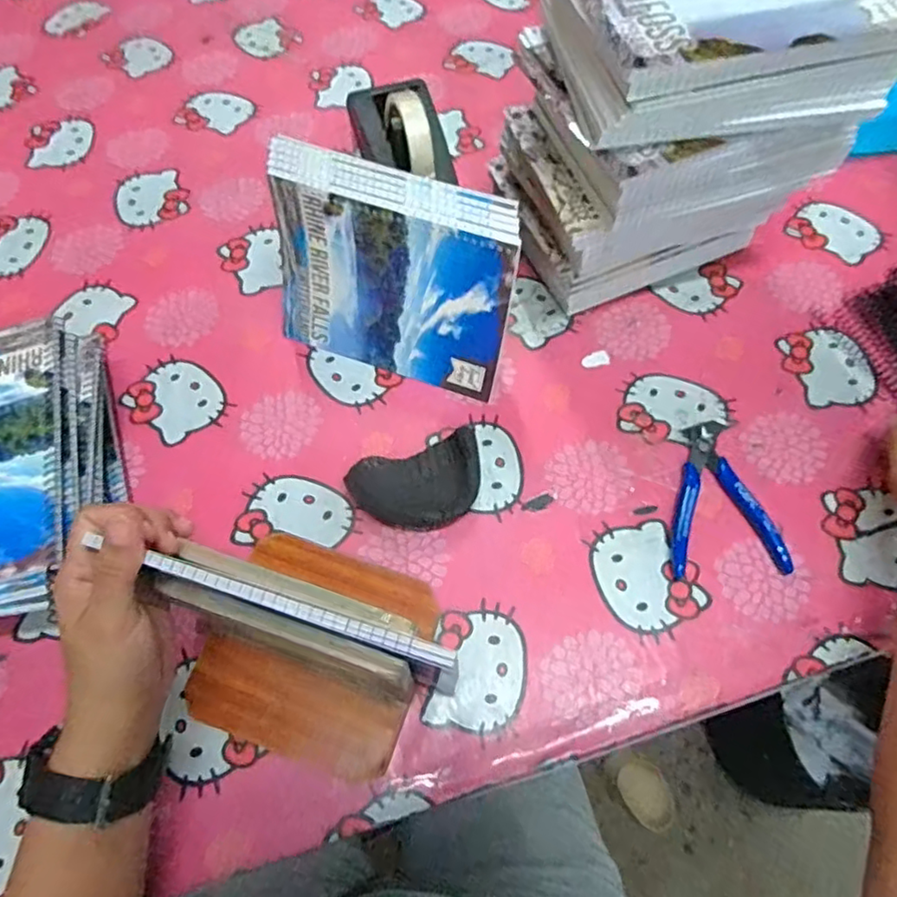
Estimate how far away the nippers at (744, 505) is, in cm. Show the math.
Edge pixels: (685, 429), (685, 577)
Physical size ≈ 11.4 cm
Apparent size = 577 − 429 = 148 px
Focal length ≈ 610 px
Depth = focal length × physical size ÷ apparent size = 610 × 11.4 ÷ 148 = 47.0 cm
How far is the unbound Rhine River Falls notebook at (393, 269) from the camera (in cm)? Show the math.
Edge pixels: (267, 177), (520, 249)
Physical size ≈ 21.0 cm
Apparent size = √((520 − 267)² + (249 − 177)²) = 263 px
Depth = focal length × physical size ÷ apparent size = 610 × 21.0 ÷ 263 = 48.7 cm
